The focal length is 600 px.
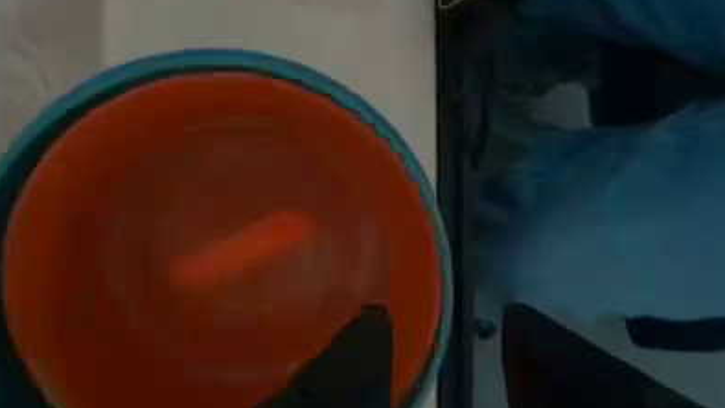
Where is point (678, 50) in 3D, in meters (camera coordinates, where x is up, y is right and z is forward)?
(0.149, 0.307, 0.565)

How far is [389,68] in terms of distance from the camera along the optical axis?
12.20 inches

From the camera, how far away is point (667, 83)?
606mm

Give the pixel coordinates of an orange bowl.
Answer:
[223,256]

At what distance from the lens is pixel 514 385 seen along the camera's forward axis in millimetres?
91

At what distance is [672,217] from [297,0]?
1.227ft

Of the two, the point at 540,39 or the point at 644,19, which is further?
the point at 540,39

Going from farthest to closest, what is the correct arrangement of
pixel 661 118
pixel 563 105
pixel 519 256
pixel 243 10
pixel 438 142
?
pixel 563 105
pixel 661 118
pixel 519 256
pixel 438 142
pixel 243 10

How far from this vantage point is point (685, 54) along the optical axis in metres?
0.565

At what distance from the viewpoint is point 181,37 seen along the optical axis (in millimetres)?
280

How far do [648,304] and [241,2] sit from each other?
0.405 meters

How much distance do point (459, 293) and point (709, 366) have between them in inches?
44.15

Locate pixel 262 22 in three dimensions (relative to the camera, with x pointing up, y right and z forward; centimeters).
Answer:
(8.7, -4.8, 29.1)

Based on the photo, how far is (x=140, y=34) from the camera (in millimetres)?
275

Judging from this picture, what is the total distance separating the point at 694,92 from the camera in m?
0.598

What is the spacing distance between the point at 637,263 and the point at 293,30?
357 mm

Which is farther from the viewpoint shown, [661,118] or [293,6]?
[661,118]

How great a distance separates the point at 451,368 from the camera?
313 millimetres
